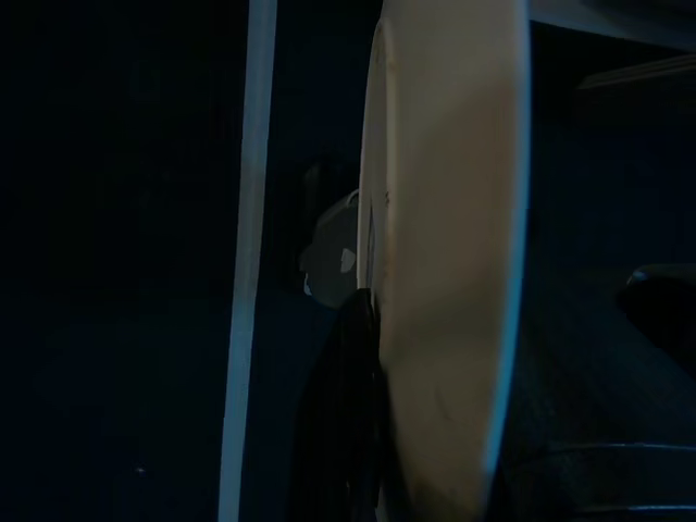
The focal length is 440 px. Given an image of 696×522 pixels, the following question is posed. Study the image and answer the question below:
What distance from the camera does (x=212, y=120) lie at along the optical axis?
0.61m

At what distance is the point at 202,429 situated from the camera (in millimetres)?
658

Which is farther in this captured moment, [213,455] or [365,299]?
[213,455]

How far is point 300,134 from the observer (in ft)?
2.10

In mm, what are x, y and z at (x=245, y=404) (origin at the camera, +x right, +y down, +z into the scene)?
(-163, 220, 667)

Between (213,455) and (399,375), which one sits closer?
(399,375)

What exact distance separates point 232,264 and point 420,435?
0.60m

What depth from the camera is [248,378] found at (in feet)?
2.18

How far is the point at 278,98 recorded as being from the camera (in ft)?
2.05

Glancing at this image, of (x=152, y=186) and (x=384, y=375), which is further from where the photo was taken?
(x=152, y=186)

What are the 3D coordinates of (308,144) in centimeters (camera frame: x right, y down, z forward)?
(-6.5, -16.8, 64.3)

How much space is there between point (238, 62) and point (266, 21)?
70 mm

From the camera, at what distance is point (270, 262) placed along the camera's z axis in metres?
0.65

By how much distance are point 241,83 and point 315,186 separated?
0.18 meters

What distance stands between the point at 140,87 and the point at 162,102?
0.03m

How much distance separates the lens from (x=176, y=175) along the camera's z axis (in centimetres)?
61.3

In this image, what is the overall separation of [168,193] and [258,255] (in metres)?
0.15

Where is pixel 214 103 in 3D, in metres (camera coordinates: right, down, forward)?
(-0.192, -0.217, 0.612)

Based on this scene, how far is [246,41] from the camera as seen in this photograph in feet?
1.99

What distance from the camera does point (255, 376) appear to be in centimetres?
66.5

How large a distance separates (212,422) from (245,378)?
0.08m
